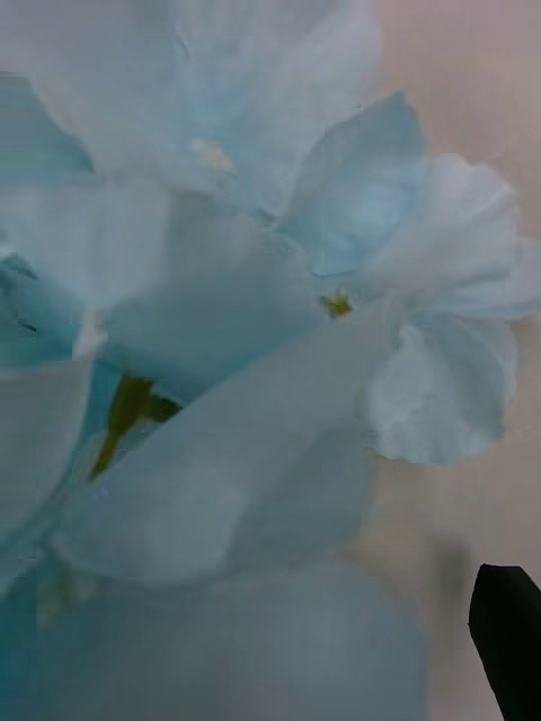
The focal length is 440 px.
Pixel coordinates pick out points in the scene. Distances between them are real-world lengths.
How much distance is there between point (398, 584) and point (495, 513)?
1.31 inches

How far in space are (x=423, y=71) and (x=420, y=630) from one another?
0.15 meters

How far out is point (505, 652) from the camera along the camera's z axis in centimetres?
8.0

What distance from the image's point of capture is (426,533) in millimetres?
119

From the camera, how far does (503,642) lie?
3.20 inches

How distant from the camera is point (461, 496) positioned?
4.55 inches

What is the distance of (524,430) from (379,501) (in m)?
0.04

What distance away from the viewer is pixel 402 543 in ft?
0.40

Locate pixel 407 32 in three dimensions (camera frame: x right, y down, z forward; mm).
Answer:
(33, -77, 103)

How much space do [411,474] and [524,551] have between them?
0.03m

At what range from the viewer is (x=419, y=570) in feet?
0.40

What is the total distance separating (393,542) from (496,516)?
0.03 m

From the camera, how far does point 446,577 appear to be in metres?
0.12

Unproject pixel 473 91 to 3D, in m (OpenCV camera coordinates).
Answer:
(0.049, -0.063, 0.102)

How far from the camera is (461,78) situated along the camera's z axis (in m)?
0.10

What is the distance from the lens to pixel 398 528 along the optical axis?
12.1 centimetres

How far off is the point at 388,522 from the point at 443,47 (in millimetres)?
119

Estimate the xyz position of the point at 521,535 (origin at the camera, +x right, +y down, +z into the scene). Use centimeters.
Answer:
(6.6, 4.5, 11.4)
